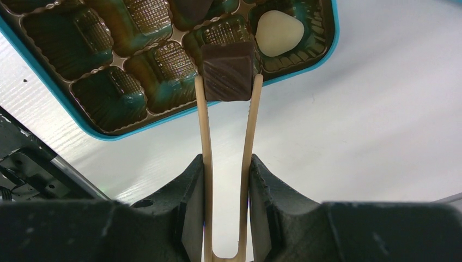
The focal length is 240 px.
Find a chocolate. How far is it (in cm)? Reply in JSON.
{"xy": [226, 59], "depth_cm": 10.6}
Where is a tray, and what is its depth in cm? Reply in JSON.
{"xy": [93, 53], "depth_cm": 18.5}
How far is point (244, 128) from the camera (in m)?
0.24
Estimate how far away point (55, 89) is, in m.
0.15
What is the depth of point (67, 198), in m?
0.27
